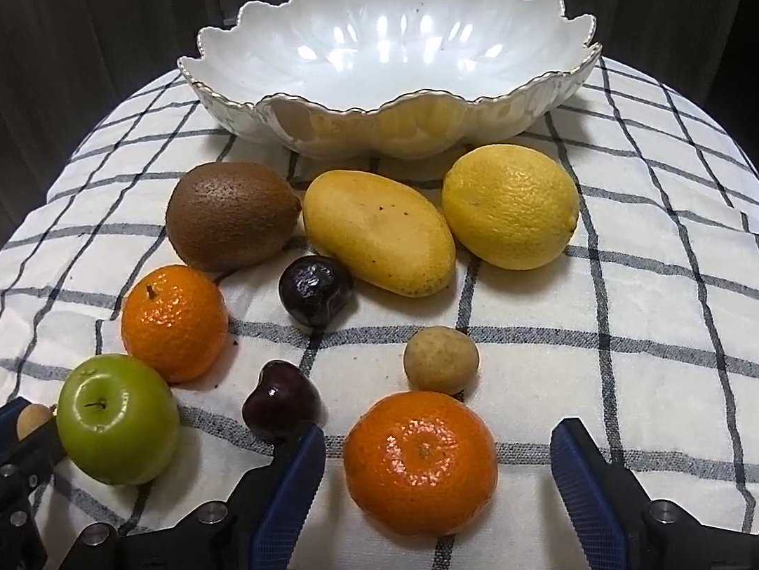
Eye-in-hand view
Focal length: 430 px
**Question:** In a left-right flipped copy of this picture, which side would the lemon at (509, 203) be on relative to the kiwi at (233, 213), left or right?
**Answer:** Left

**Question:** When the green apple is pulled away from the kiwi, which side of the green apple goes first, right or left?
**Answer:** Left

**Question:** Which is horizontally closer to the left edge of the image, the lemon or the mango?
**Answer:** The mango

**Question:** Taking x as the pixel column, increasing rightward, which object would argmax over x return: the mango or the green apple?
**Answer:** The mango

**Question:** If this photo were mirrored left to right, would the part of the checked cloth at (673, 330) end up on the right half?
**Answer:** No

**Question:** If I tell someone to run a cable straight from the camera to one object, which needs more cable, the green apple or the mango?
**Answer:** The mango

